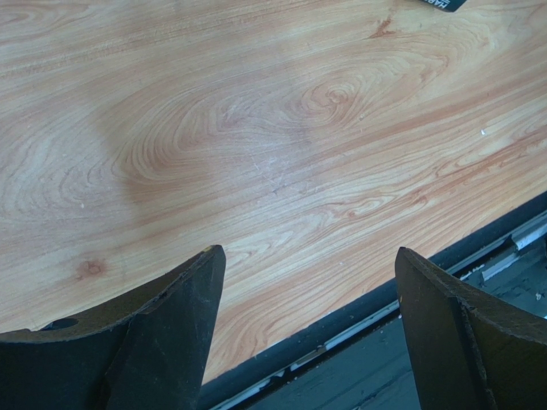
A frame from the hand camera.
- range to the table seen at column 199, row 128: 24 cm
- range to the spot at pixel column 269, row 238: 28 cm
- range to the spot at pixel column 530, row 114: 35 cm
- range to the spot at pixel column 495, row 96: 33 cm
